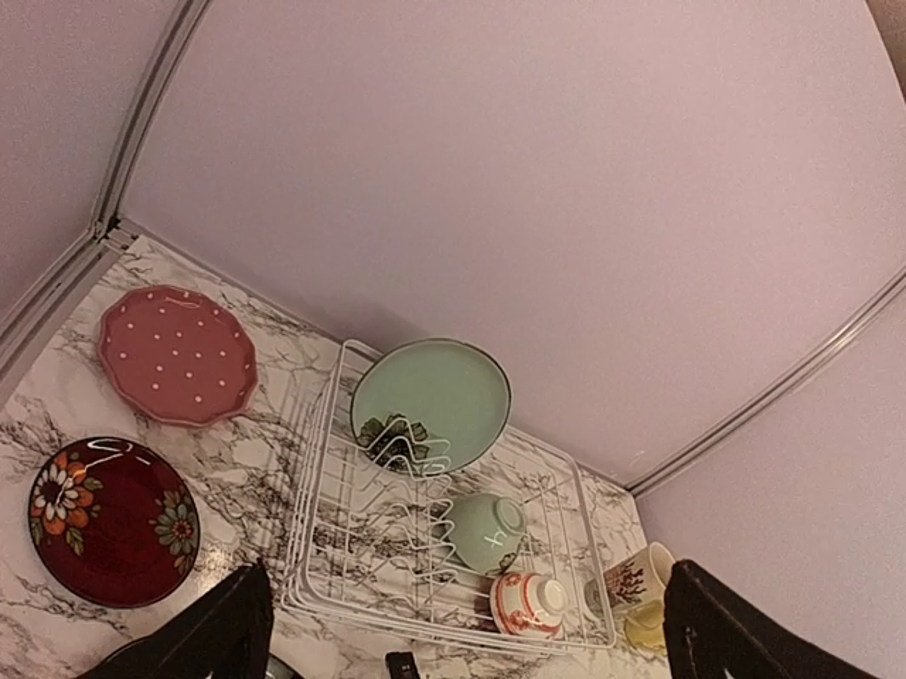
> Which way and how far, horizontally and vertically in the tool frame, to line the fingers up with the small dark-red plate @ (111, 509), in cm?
31.1 centimetres to the left, 17.8 centimetres down
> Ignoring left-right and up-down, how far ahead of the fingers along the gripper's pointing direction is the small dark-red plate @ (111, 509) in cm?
Around 17.4 centimetres
